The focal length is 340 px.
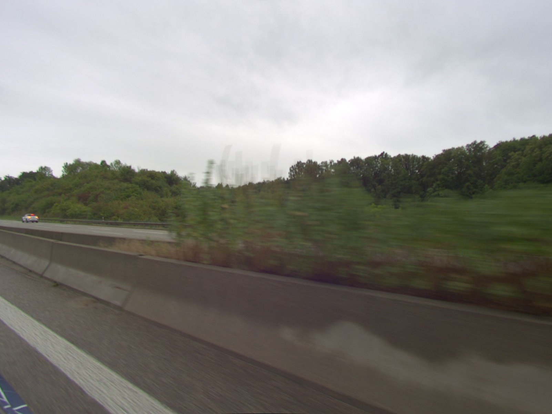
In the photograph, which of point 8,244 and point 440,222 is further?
point 8,244

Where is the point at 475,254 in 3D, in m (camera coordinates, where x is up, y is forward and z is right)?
(-0.28, 2.17, 1.23)

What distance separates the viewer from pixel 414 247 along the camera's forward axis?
257cm

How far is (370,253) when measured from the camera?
9.02 feet

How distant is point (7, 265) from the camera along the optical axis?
915cm

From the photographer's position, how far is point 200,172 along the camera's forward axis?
439 cm

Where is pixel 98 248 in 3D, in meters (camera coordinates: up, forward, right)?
(-1.16, 9.80, -5.15)

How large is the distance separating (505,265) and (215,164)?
3.10 metres

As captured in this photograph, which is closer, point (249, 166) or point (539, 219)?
point (539, 219)

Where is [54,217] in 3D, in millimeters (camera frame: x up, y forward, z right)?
(-2123, 74475, -48915)

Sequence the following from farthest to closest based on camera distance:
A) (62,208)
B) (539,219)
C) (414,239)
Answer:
(62,208) → (414,239) → (539,219)

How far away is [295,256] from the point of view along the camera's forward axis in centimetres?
1332

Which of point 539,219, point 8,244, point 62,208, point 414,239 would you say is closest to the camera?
point 539,219

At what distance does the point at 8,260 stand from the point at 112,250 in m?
3.52

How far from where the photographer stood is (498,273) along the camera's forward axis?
2375mm

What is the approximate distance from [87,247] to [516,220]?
10.9m

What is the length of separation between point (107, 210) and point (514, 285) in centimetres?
6860

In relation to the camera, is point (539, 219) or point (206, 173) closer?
point (539, 219)

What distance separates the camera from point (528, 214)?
6.85 feet

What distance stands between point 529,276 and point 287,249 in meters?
14.5

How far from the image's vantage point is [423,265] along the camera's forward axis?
8.39ft

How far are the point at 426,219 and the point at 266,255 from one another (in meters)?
11.0

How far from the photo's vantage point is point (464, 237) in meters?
2.36
